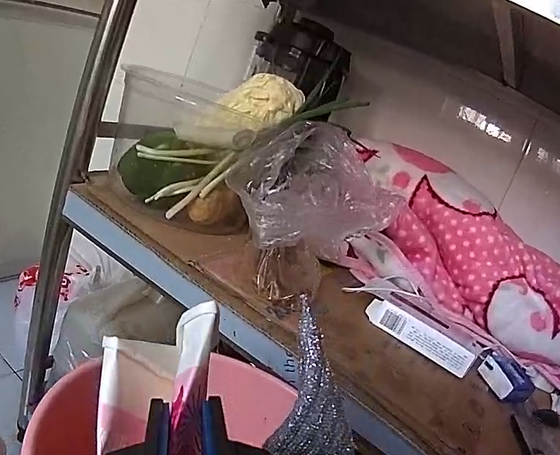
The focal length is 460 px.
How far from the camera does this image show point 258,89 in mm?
523

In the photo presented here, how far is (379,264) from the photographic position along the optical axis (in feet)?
1.864

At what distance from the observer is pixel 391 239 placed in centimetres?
59.7

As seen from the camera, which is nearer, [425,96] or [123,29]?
[123,29]

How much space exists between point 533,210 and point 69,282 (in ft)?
2.813

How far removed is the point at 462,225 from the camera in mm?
597

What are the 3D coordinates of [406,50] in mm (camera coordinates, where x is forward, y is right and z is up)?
(710, 219, 295)

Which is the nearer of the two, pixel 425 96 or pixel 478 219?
pixel 478 219

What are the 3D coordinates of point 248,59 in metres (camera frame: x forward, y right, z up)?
(0.856, -0.049, 0.327)

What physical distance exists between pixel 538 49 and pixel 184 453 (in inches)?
23.83

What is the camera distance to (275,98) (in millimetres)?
525

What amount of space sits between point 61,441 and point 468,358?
0.394 m

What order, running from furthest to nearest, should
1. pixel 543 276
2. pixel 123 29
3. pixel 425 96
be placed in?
pixel 425 96
pixel 543 276
pixel 123 29

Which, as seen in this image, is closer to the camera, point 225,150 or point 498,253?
point 225,150

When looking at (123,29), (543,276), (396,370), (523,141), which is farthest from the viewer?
(523,141)

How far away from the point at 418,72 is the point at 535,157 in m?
0.226

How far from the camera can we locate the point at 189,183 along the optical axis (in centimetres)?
50.4

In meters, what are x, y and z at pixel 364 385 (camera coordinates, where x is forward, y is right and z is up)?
(0.374, 0.075, -0.131)

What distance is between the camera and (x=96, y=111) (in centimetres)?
52.2

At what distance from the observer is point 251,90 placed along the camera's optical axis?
1.718ft

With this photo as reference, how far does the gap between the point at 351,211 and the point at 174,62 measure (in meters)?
0.658

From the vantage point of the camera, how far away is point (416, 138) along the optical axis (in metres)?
0.721

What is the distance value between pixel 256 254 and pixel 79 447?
0.849 ft
